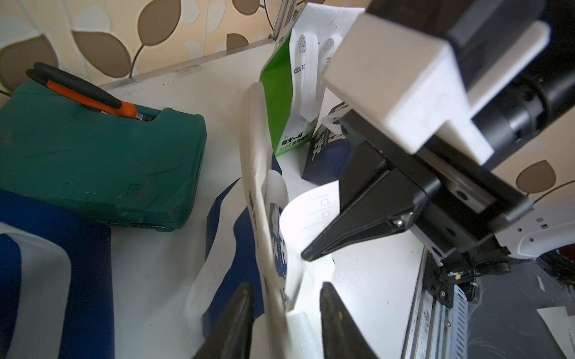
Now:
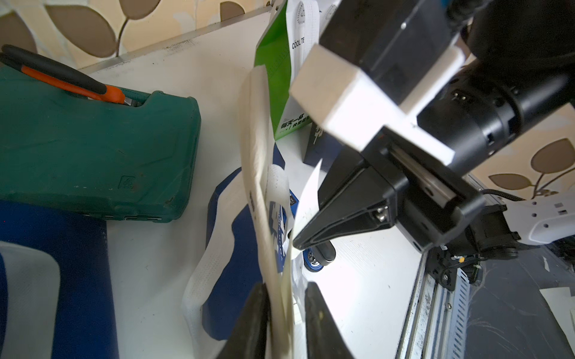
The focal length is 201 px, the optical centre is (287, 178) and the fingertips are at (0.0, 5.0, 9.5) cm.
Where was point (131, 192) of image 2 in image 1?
[138, 199]
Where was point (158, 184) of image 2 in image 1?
[164, 193]
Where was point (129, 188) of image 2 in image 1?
[137, 195]
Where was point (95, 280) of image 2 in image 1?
[100, 284]
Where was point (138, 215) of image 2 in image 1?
[143, 222]
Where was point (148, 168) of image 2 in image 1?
[156, 177]
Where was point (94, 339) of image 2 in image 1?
[96, 342]
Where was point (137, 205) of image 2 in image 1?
[144, 212]
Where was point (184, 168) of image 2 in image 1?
[189, 179]
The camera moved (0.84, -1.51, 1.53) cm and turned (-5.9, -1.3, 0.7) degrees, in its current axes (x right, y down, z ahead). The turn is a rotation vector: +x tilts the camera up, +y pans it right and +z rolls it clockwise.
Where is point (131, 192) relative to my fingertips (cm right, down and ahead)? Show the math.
Match in image 1: (138, 199)
Lens distortion: small
Without the rotation = (138, 199) rotated by (5.9, 1.3, -0.7) degrees = (146, 180)
Parallax in x = 146 − 131 = 15 px
Pixels from centre = 146 − 287 = -141 px
Depth = (focal length × move right − pixels from centre × move ahead) ÷ parallax = (201 × 0.84 − (-141) × 1.53) ÷ 15 = (168.84 − (-215.73)) ÷ 15 = 384.57 ÷ 15 = 25.6 cm
Right of the camera ≈ -19.9 cm
Down from the camera ≈ 1.6 cm
Offset = (right, down, depth) − fingertips = (-19.9, 1.6, 25.6) − (0.0, 5.0, 9.5) = (-19.9, -3.4, 16.1) cm
Between the fingers? no
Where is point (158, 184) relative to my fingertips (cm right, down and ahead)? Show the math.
Match in image 1: (164, 193)
Lens distortion: small
Without the rotation = (164, 193) rotated by (5.9, 1.3, -0.7) degrees = (171, 174)
Parallax in x = 171 − 158 = 13 px
Pixels from centre = 171 − 287 = -116 px
Depth = (focal length × move right − pixels from centre × move ahead) ÷ parallax = (201 × 0.84 − (-116) × 1.53) ÷ 13 = (168.84 − (-177.48)) ÷ 13 = 346.32 ÷ 13 = 26.6 cm
Right of the camera = (x − centre x) × depth ÷ focal length = (158 − 287) × 26.6 ÷ 201 = -17.1 cm
Down from the camera = (y − centre y) × depth ÷ focal length = (184 − 178) × 26.6 ÷ 201 = 0.8 cm
Offset = (right, down, depth) − fingertips = (-17.1, 0.8, 26.6) − (0.0, 5.0, 9.5) = (-17.1, -4.2, 17.1) cm
Between the fingers? no
